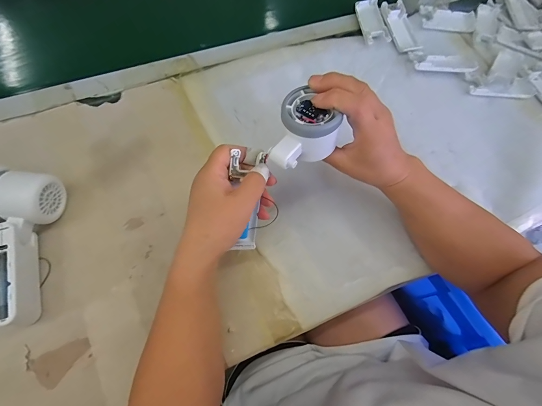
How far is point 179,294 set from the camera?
23.9 centimetres

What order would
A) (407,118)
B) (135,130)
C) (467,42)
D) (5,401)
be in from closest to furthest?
(5,401)
(135,130)
(407,118)
(467,42)

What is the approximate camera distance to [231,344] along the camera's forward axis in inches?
11.90

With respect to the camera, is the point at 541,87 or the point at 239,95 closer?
the point at 239,95

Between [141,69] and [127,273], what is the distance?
311 millimetres

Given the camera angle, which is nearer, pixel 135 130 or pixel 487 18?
pixel 135 130

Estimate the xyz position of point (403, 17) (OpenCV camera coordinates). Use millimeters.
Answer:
(234, -329, 523)

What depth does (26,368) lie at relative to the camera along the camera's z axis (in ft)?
0.89

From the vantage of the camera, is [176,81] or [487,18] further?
[487,18]

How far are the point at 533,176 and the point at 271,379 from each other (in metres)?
0.47

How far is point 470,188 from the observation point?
40.8 cm

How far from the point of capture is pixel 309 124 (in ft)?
0.85

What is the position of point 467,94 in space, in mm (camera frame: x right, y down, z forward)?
(313, -173, 473)

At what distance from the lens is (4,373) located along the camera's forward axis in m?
0.27

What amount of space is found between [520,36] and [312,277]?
58.7 cm

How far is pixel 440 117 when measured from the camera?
1.466 feet

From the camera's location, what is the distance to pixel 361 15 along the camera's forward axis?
51.5 centimetres

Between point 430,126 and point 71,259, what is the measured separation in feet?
1.70

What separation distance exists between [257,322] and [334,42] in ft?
1.50

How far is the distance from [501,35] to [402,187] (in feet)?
1.46

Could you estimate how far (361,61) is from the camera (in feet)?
1.61

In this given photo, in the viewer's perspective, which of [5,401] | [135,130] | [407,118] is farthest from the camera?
[407,118]

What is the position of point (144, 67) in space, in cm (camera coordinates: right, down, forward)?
(-19.6, -20.8, 43.6)
